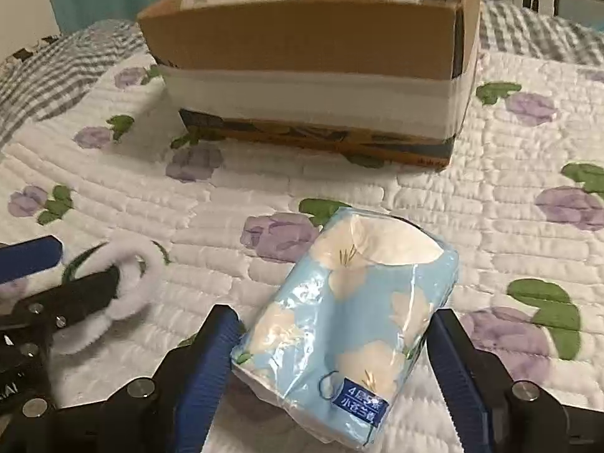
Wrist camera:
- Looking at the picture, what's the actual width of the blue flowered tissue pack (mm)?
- The blue flowered tissue pack is roughly 47 millimetres across.
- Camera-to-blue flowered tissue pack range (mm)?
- The range from the camera to the blue flowered tissue pack is 107 millimetres.
